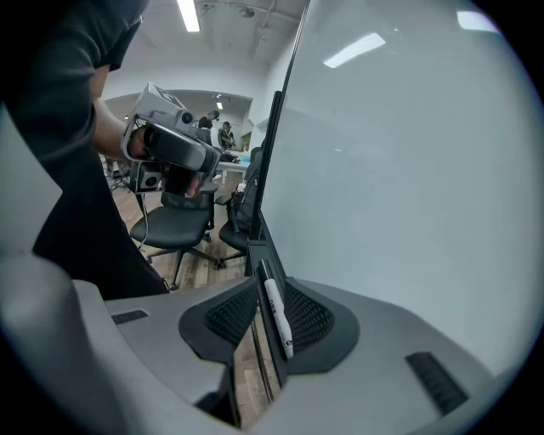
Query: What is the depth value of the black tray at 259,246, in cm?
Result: Roughly 25.0 centimetres from the viewpoint.
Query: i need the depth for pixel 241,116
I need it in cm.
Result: I'd estimate 296.9 centimetres.
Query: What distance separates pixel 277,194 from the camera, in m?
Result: Somewhere near 0.253 metres.
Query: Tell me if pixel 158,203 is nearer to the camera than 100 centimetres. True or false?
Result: false
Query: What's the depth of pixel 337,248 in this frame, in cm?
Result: Estimated at 10.5 centimetres.
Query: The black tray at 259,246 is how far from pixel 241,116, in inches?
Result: Around 157.5 inches, point to point.
